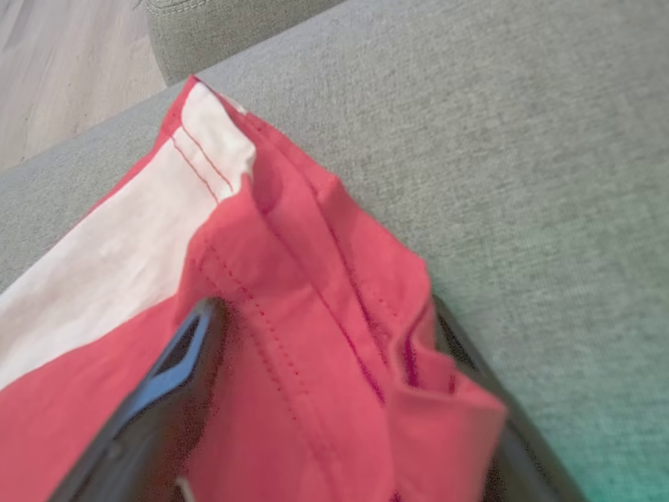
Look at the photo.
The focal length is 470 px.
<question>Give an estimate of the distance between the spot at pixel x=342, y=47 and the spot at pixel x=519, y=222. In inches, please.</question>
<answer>3 inches</answer>
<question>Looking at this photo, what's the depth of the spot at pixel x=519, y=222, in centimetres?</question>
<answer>9 centimetres</answer>
